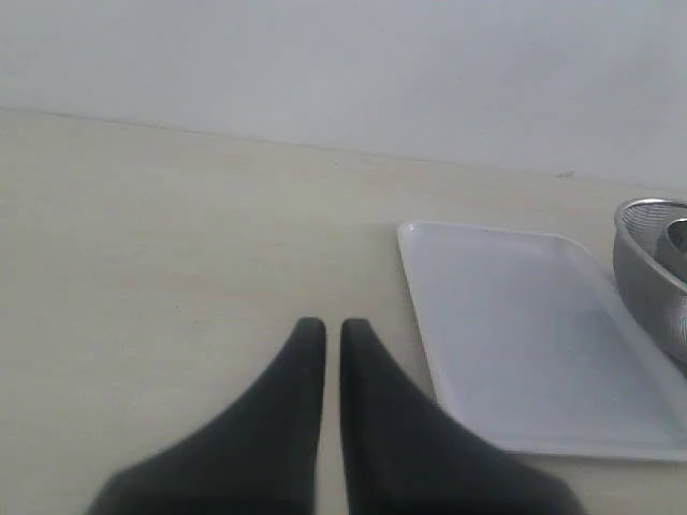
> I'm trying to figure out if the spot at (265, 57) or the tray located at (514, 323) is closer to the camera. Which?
tray located at (514, 323)
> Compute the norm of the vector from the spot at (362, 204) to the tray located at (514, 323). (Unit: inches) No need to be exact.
8
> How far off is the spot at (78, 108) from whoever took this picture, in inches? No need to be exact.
26
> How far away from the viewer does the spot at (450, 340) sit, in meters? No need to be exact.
0.42
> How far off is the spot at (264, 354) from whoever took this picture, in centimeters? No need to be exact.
37
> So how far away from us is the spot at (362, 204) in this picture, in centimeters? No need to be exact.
59
